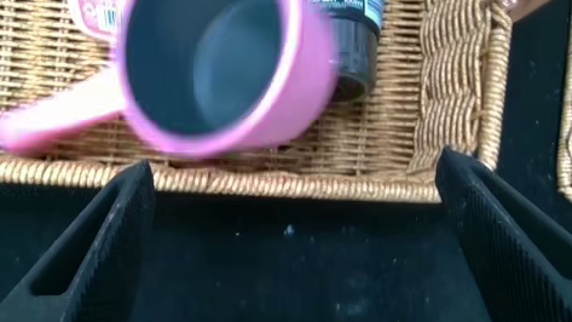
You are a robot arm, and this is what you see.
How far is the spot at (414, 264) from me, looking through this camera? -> 0.26 meters
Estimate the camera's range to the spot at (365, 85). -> 0.21 meters
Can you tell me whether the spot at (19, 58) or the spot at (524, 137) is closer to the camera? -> The spot at (19, 58)
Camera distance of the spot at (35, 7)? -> 0.20 meters
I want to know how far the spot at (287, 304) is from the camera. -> 0.24 meters
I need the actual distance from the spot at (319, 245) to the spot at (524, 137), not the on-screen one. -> 0.17 meters
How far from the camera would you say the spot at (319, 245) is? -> 0.24 meters
